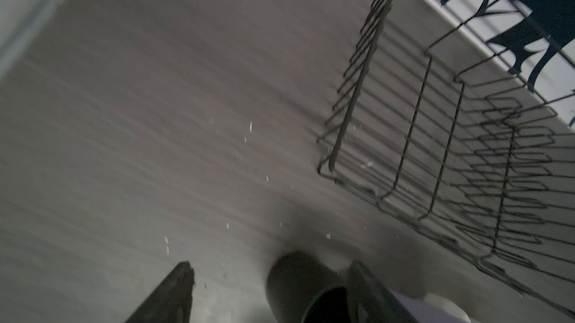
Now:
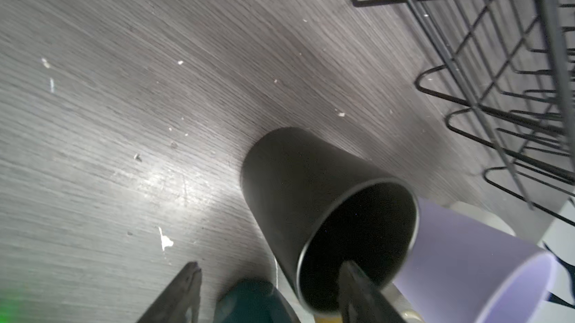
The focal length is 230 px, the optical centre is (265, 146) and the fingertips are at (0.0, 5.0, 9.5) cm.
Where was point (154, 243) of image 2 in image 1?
out of view
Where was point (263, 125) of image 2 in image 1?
[276, 253]
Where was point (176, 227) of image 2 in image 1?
out of view
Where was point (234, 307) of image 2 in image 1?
out of view
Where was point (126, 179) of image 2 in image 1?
[198, 301]
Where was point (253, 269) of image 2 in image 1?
out of view
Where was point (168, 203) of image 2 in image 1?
[221, 317]
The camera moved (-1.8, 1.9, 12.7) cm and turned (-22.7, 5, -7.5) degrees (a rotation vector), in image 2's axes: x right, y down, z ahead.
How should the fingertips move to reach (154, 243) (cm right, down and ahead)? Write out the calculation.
Same point in image 1: out of view, so can't triangulate
Depth ≈ 16.9 cm
Right of the camera ≈ -8.2 cm
Down from the camera ≈ 6.7 cm
From the fingertips = (right, down, depth) − fingertips = (-8.2, 6.7, 16.9) − (0.0, 5.0, 9.5) = (-8.2, 1.7, 7.4) cm
Would closing now pinch that exact spot? no
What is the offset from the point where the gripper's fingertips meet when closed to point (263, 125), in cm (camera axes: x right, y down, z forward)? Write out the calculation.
Same point in image 1: (276, 253)
Lens distortion: small, but non-square pixels can throw off triangulation
Depth ≈ 17.3 cm
Right of the camera = (x − centre x) × depth / focal length = (263 − 265) × 17.3 / 230 = -0.2 cm
Down from the camera = (y − centre y) × depth / focal length = (125 − 146) × 17.3 / 230 = -1.6 cm
From the fingertips = (right, down, depth) − fingertips = (-0.2, -1.6, 17.3) − (0.0, 5.0, 9.5) = (-0.2, -6.6, 7.8) cm
Would closing now pinch that exact spot? no
